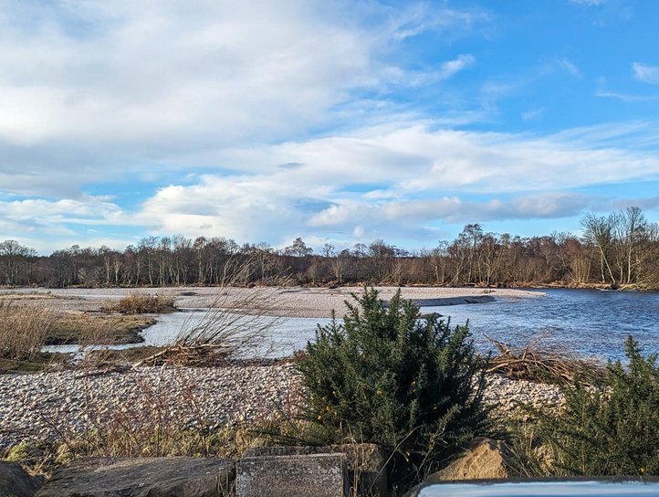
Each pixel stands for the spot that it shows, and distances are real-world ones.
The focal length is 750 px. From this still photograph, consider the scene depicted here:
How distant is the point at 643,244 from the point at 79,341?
60.9 meters

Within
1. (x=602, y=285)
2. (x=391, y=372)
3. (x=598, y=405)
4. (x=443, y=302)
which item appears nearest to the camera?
(x=598, y=405)

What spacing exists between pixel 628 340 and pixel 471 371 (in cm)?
151

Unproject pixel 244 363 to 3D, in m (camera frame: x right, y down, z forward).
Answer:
(-1.76, 2.39, 15.94)

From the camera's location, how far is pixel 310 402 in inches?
259

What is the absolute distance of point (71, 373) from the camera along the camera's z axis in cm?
1471

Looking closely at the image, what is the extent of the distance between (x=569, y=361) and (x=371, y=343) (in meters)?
7.99

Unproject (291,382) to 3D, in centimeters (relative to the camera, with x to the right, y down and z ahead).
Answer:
(-59, 215, 1226)

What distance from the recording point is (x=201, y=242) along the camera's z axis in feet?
125

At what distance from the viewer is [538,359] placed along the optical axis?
13.7 metres

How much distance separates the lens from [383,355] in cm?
631

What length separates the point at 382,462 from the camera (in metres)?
5.76

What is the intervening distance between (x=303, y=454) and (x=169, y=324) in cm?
2235

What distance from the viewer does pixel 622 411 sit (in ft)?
16.1

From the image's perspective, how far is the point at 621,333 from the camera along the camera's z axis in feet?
78.3

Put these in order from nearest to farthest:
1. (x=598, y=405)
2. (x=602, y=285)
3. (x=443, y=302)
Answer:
(x=598, y=405) < (x=443, y=302) < (x=602, y=285)

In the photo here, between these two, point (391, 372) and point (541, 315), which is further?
point (541, 315)

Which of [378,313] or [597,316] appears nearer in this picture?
[378,313]

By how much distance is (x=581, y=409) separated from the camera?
16.7 feet

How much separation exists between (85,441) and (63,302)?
101 feet

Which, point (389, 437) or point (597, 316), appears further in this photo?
point (597, 316)

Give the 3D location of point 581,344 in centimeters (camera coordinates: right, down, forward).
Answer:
(672, 257, 1955)

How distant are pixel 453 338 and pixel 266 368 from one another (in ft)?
29.1
